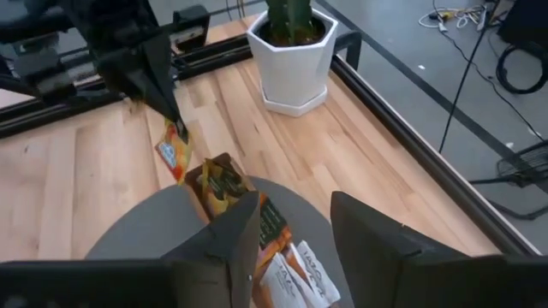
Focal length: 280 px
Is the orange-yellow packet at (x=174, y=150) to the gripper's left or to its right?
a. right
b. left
b
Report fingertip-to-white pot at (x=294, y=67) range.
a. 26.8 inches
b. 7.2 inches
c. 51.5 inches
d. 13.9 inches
d
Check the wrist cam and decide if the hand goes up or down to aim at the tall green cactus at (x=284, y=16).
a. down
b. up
b
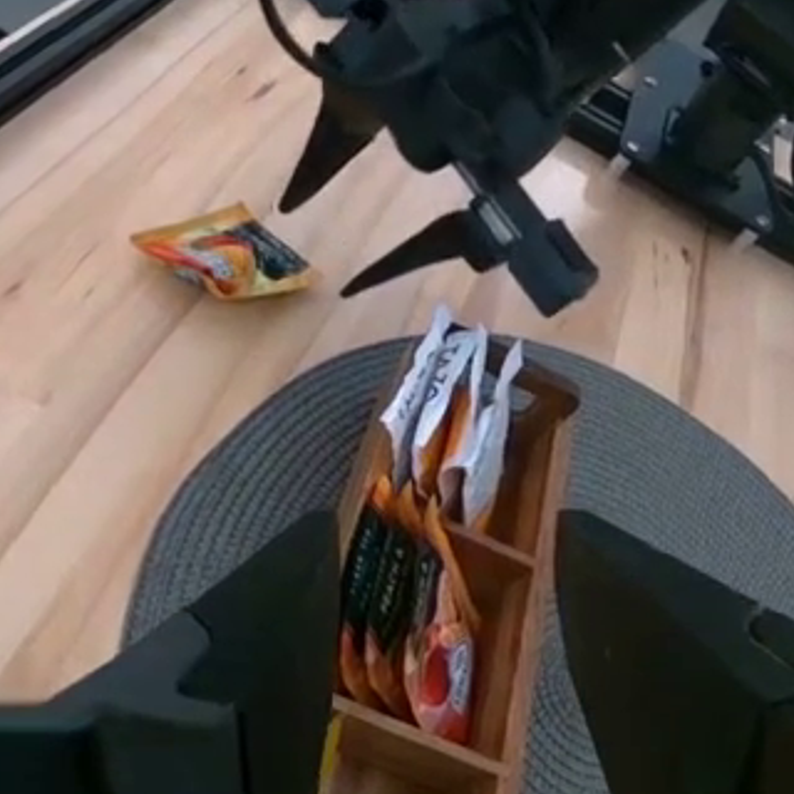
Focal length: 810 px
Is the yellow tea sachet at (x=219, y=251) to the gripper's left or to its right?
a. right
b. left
b
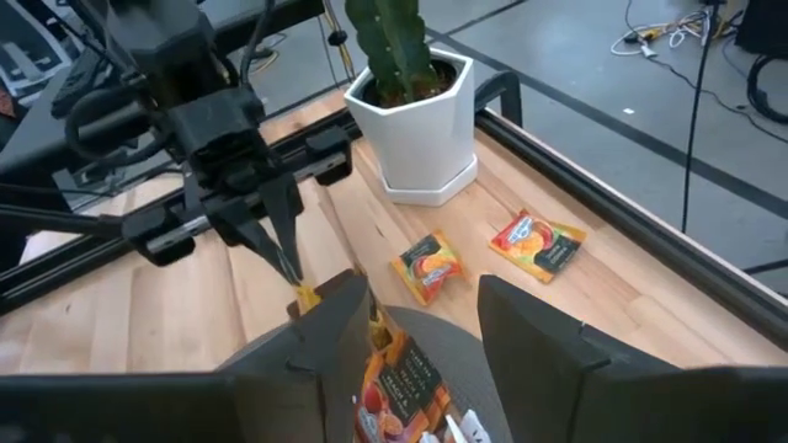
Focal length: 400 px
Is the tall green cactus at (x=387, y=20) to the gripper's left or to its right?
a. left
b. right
a
